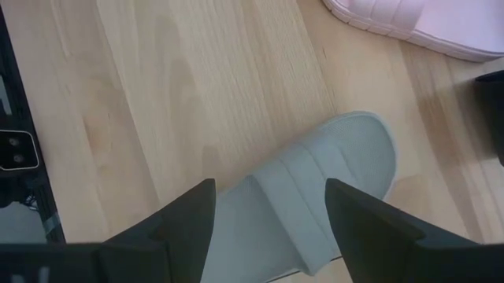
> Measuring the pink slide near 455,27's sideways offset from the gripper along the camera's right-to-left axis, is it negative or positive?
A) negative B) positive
A
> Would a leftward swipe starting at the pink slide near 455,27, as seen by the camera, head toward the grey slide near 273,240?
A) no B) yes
B
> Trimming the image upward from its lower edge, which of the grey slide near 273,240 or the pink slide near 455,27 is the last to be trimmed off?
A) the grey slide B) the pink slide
B
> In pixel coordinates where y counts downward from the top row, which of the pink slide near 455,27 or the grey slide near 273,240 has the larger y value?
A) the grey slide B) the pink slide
A
